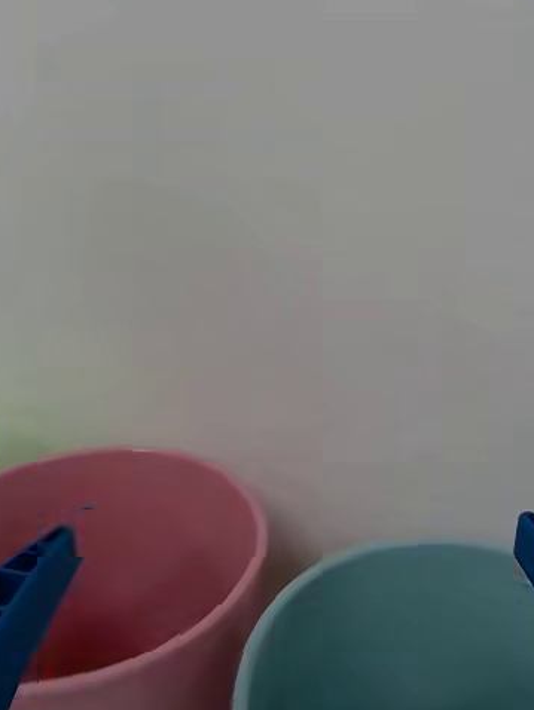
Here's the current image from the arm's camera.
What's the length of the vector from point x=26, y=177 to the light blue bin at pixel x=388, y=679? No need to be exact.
roughly 333 millimetres
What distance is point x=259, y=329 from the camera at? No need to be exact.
roughly 310 millimetres
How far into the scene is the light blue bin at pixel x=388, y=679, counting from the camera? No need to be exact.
roughly 264 millimetres
